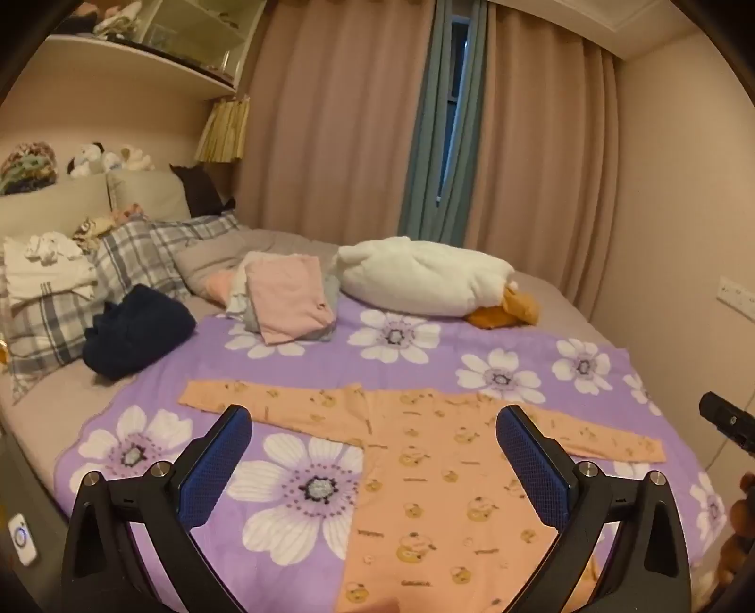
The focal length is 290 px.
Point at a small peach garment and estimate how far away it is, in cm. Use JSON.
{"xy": [447, 531], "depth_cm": 30.2}
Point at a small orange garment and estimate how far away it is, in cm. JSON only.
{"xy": [517, 309], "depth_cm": 80.1}
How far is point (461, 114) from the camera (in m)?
1.21
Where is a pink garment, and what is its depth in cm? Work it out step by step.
Position in the image: (287, 294)
Opposite edges: (253, 306), (322, 286)
Size in the image = sqrt((322 - 253)^2 + (306 - 286)^2) = 72 px
Actual size: about 19.3 cm
Depth = focal length * actual size / size in the image = 290 * 19.3 / 72 = 77.7 cm
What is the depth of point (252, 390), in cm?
52.1
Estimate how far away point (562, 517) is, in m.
0.06
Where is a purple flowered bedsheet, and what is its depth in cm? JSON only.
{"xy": [279, 554], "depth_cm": 24.5}
